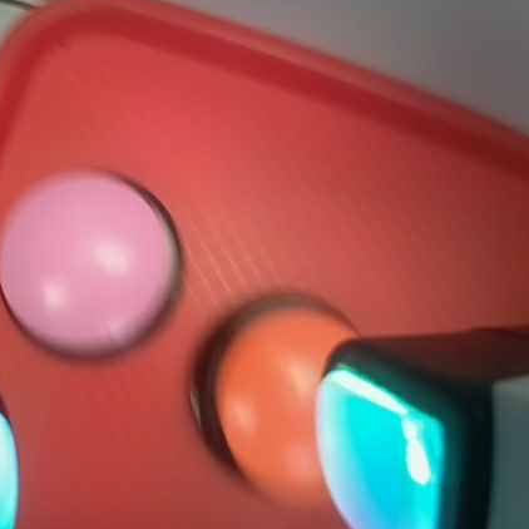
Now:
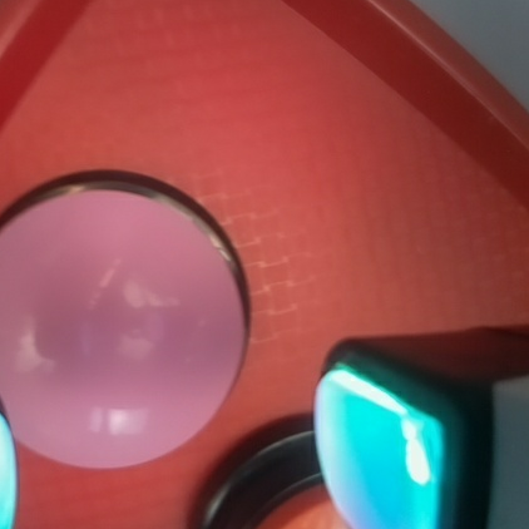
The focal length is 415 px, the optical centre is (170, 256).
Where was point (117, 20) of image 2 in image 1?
[50, 90]
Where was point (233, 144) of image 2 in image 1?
[146, 143]
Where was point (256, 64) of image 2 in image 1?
[146, 89]
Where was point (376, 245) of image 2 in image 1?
[266, 179]
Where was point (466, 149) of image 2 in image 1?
[313, 97]
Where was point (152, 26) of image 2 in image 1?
[73, 87]
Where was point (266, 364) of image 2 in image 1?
[213, 282]
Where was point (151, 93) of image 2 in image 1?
[83, 127]
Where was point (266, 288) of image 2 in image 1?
[197, 230]
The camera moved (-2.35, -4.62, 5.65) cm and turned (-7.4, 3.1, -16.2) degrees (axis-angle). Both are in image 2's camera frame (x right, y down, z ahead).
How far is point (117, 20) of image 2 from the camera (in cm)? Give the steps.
Match in image 1: (50, 90)
Lens distortion: too large to triangulate
Depth by eye ≈ 13.0 cm
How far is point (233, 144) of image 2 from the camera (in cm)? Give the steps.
Match in image 1: (146, 143)
Lens distortion: small
With the camera's turn undone = (146, 143) rotated by (7.4, -3.1, 16.2) degrees = (164, 78)
Parallax in x = 164 − 233 = -69 px
Pixels from centre = 164 − 170 = -6 px
Depth = (focal length × move right − pixels from centre × move ahead) / parallax = (415 × (-2.35) − (-6) × 5.65) / (-69) = (-975.25 − (-33.9)) / (-69) = -941.35 / (-69) = 13.6 cm
